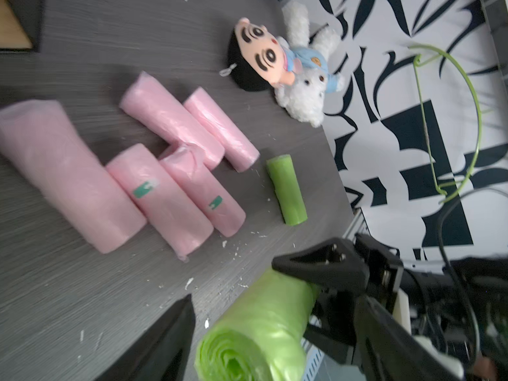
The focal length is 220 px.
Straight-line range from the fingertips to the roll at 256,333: 3.2 cm.
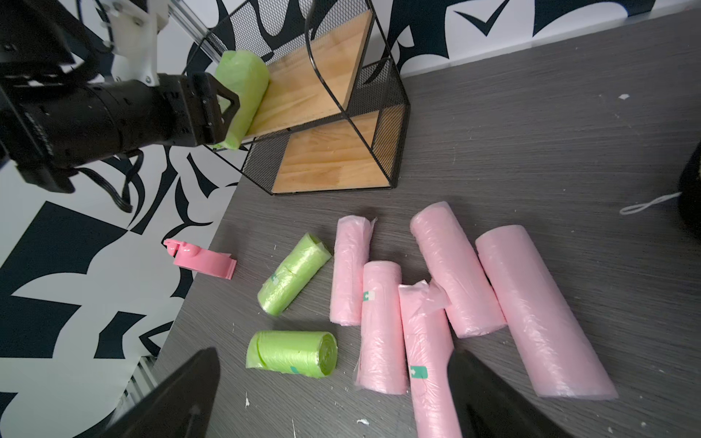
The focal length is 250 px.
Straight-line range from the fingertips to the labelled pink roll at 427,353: 18.7 cm.
